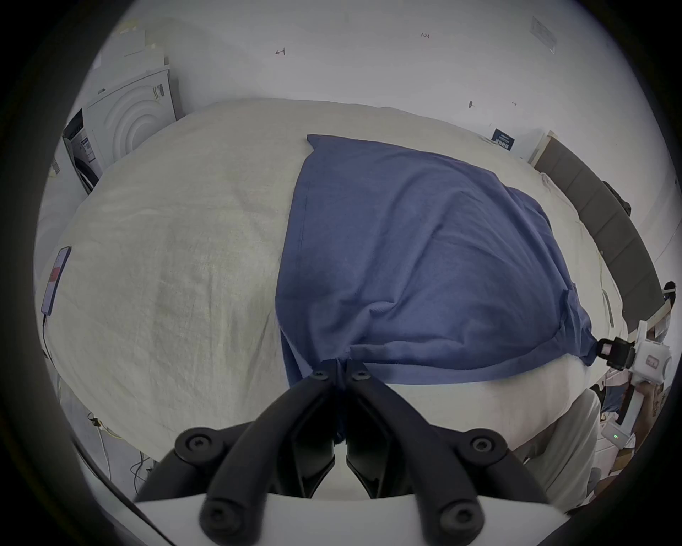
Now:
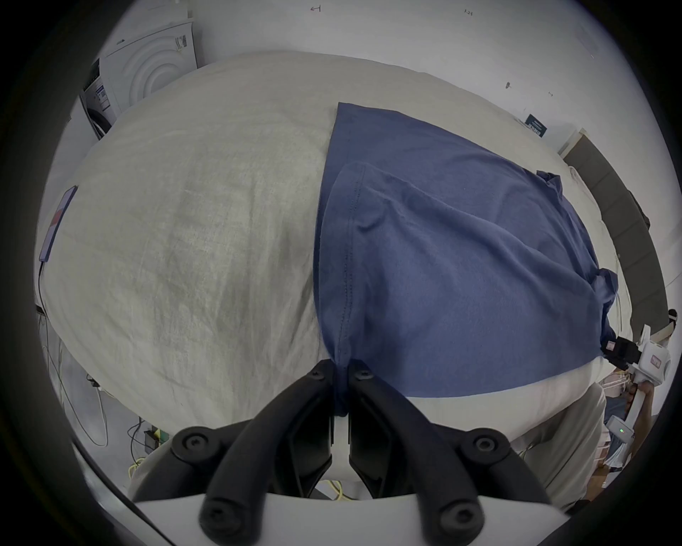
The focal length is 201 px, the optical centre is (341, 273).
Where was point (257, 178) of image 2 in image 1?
[213, 270]
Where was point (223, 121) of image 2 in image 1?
[188, 202]
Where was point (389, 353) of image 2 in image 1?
hidden
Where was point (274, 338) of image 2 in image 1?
[233, 403]
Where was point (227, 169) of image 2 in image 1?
[191, 261]
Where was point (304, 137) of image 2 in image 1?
[251, 221]
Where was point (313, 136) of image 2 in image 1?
[259, 219]
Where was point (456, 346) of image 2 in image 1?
hidden
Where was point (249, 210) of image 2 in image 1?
[208, 303]
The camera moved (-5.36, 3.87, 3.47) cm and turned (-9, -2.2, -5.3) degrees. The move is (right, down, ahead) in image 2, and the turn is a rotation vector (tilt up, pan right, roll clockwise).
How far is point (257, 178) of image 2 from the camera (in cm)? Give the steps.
Same point in image 1: (213, 270)
Lens distortion: too large to triangulate
Depth by eye: about 15.4 cm
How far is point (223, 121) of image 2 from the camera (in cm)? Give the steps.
Same point in image 1: (188, 202)
Lens distortion: too large to triangulate
Depth by eye: about 18.7 cm
